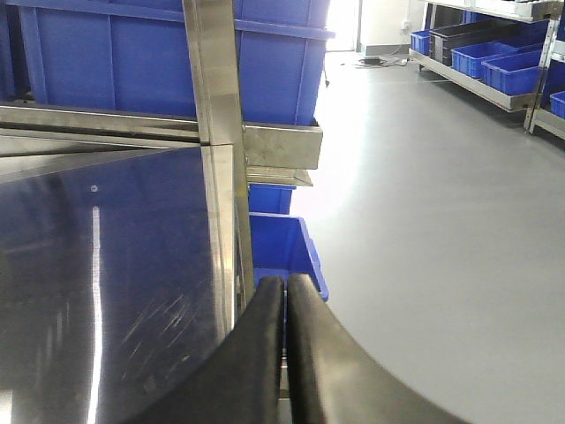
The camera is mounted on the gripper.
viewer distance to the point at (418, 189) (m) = 2.2
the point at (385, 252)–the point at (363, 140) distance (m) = 1.3
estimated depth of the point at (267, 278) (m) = 0.1
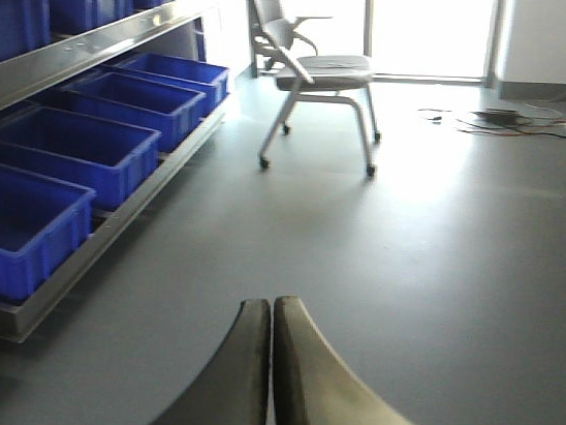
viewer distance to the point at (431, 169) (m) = 2.4
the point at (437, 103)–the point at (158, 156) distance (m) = 2.0
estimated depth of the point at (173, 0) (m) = 2.0
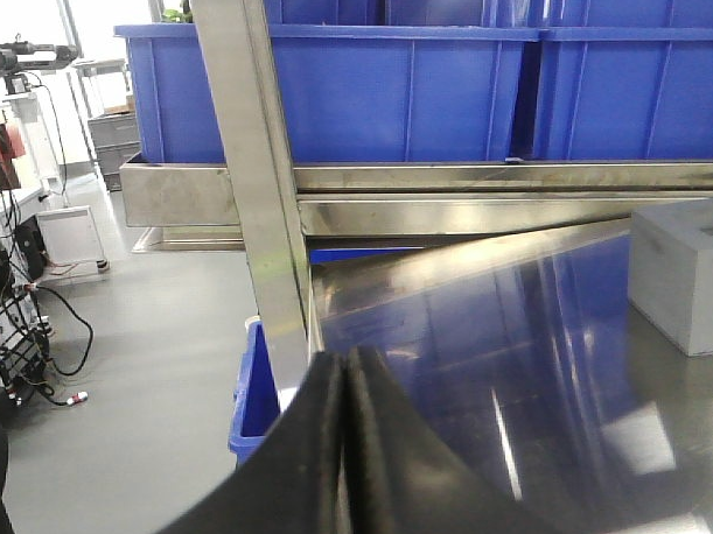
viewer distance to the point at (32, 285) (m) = 2.0
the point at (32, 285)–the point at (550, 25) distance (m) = 1.9
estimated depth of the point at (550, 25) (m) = 0.7
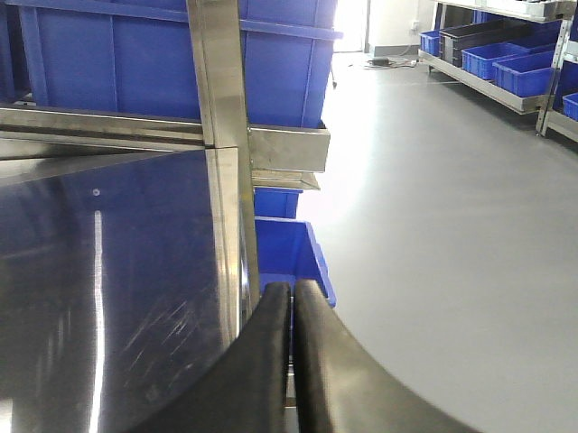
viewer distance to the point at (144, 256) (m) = 0.4
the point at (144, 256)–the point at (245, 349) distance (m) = 0.3
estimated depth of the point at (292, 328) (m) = 0.1
